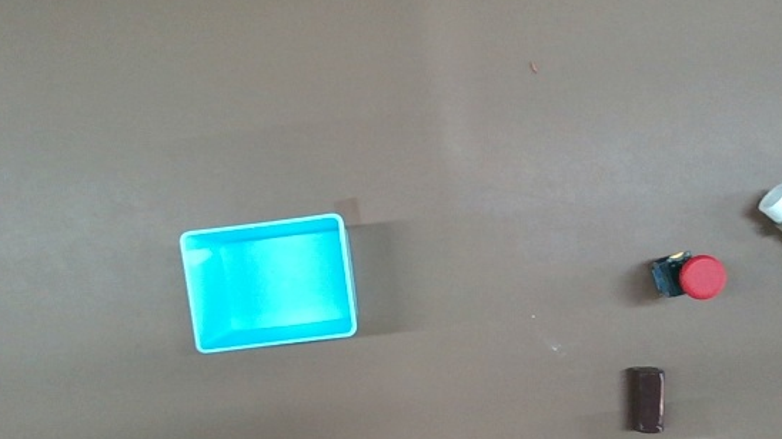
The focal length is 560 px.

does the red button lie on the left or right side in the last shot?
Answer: Right.
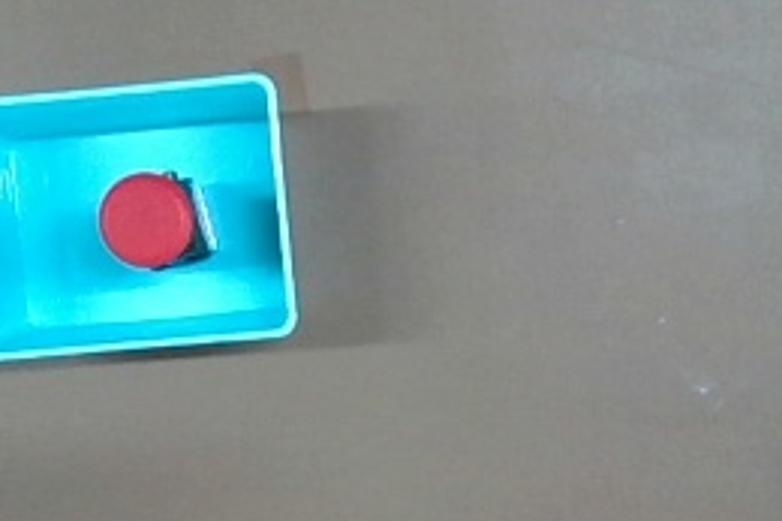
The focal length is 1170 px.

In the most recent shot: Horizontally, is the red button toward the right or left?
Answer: Left.
